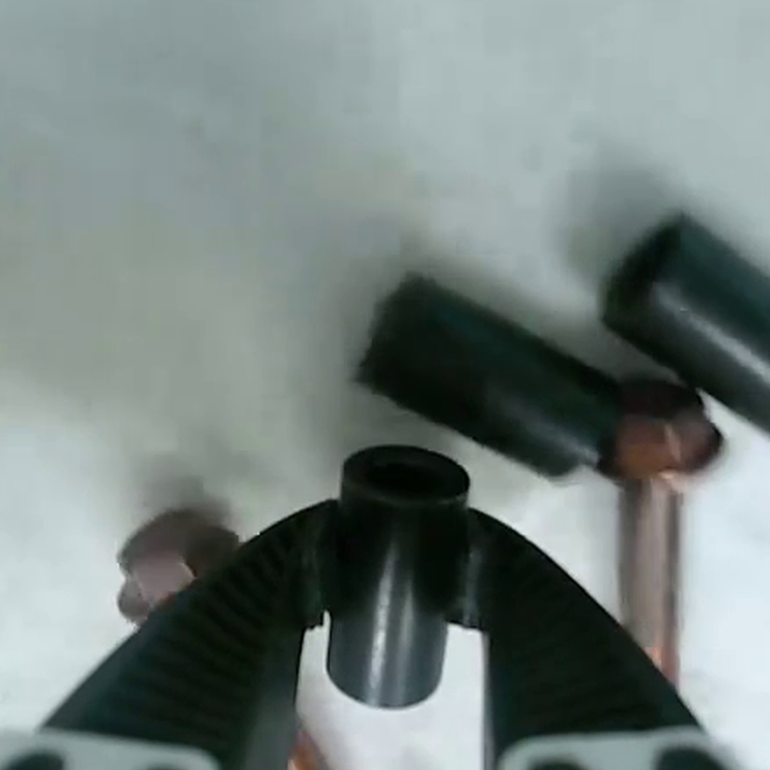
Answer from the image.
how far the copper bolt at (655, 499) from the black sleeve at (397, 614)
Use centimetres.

5.5 cm.

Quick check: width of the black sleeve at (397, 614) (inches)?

0.9 in.

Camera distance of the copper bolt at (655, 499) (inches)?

5.7 in.

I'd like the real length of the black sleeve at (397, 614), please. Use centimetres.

4.0 cm.

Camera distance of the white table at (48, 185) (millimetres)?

121 mm.

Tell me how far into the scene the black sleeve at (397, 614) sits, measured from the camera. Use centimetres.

11.8 cm.

